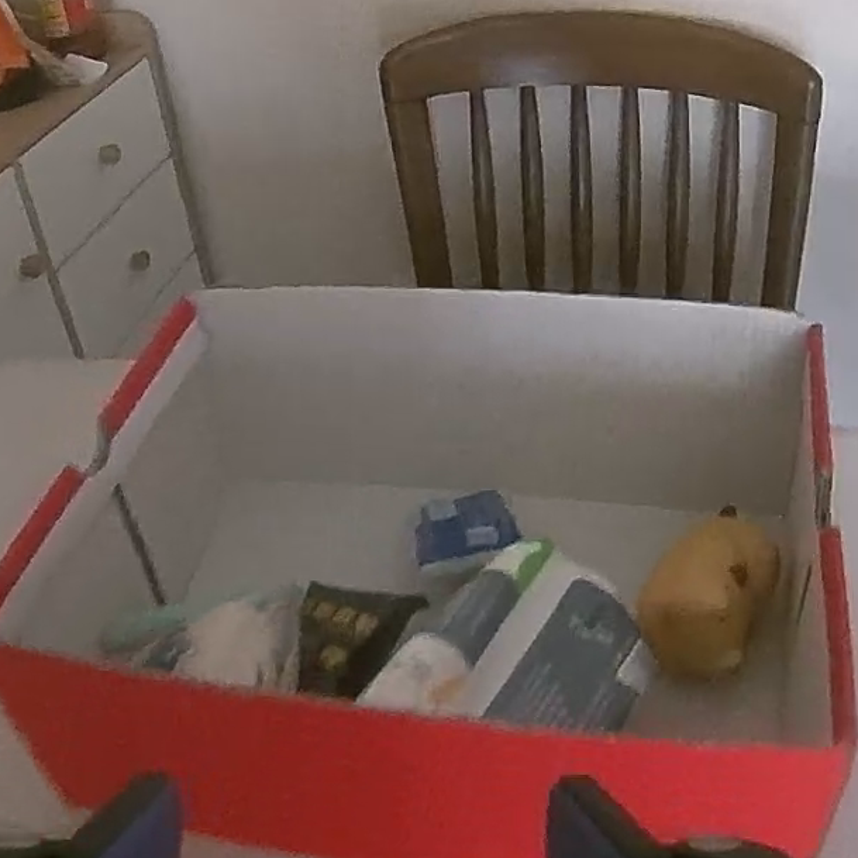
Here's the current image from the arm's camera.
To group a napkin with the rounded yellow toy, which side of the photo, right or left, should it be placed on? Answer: Right.
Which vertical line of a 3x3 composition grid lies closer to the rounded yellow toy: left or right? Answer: Right.
